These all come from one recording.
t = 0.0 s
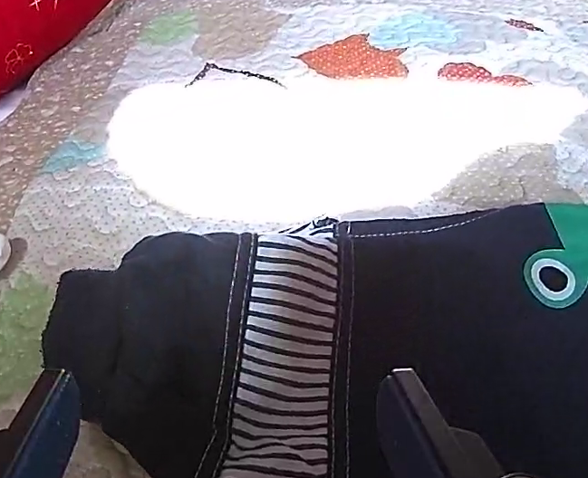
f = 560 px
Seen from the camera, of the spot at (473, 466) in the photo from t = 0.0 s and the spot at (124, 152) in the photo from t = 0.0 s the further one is the spot at (124, 152) in the photo from t = 0.0 s.
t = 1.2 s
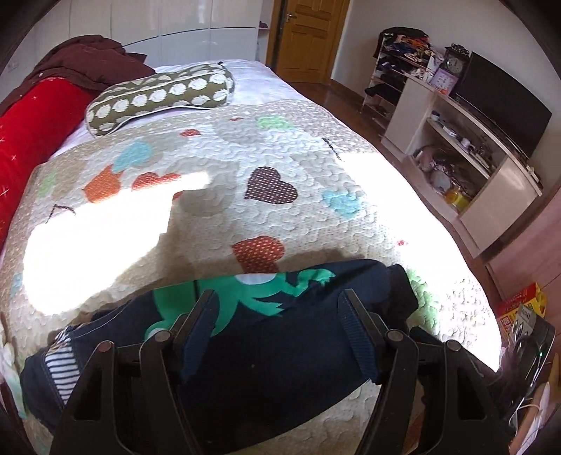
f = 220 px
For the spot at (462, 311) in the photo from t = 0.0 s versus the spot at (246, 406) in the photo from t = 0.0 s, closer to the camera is the spot at (246, 406) in the photo from t = 0.0 s.
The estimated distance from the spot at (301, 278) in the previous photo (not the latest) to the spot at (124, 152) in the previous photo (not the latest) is 208 mm.
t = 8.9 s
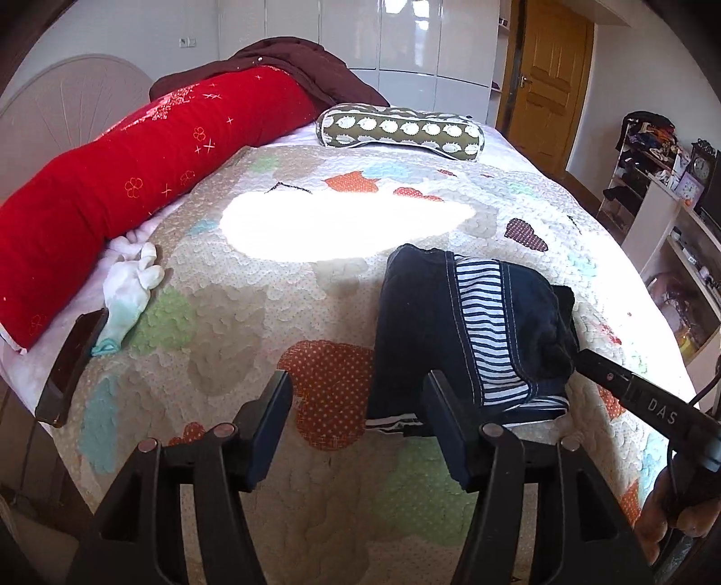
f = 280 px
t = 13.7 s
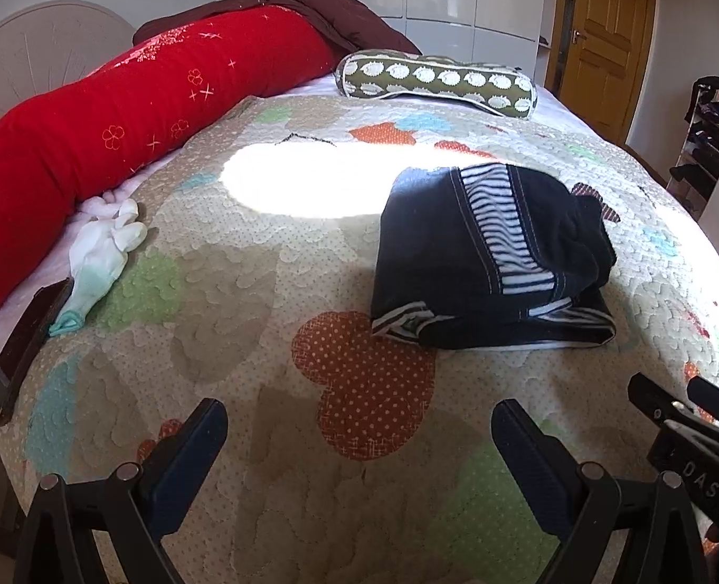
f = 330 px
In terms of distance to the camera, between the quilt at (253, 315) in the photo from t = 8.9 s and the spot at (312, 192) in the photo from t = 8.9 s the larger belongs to the spot at (312, 192) in the photo from t = 8.9 s.
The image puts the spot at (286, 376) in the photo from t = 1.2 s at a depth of 162 mm.
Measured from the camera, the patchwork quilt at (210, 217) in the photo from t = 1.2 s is 264 mm away.
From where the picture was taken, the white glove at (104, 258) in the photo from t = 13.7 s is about 217 mm away.
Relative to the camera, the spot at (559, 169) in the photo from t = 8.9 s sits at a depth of 2268 mm.
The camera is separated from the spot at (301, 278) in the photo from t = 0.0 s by 238 mm.
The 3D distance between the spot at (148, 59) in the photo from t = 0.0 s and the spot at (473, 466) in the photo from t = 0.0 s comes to 518 mm.
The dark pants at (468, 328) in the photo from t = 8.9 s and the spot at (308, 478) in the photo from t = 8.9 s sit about 152 mm from each other.
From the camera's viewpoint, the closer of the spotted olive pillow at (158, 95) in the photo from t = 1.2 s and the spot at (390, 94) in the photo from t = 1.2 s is the spotted olive pillow at (158, 95) in the photo from t = 1.2 s.
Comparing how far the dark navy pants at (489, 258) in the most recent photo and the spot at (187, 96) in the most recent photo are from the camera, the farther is the spot at (187, 96) in the most recent photo.
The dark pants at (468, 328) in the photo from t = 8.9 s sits 185 mm from the camera.
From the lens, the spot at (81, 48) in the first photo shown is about 563 mm away.
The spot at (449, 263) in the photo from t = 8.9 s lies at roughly 220 mm from the camera.
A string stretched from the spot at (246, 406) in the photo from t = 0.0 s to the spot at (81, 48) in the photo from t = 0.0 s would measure 503 mm.
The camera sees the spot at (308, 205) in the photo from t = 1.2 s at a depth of 295 mm.
